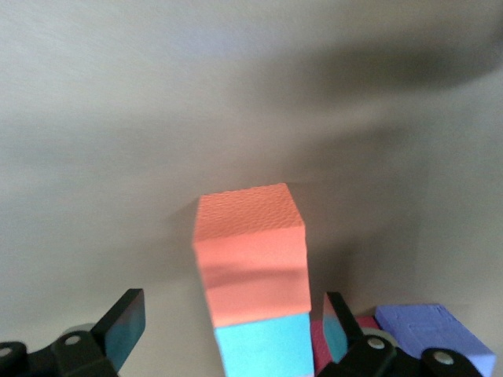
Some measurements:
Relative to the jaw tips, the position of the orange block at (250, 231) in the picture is higher.
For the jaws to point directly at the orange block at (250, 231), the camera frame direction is up.
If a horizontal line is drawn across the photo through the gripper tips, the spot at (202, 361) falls below it.
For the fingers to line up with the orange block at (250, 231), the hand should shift 8mm right.
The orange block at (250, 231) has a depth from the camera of 153mm.
